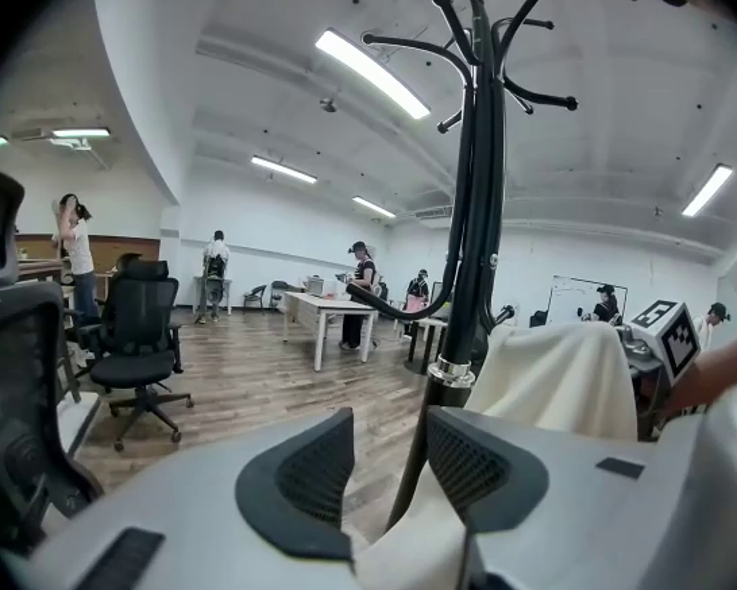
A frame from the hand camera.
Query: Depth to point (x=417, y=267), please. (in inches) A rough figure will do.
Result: 216
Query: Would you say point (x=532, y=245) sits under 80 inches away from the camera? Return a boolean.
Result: false
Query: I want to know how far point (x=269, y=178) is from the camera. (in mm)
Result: 3923
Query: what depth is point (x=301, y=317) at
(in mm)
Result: 2429
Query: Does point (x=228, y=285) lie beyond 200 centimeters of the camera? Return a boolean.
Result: true
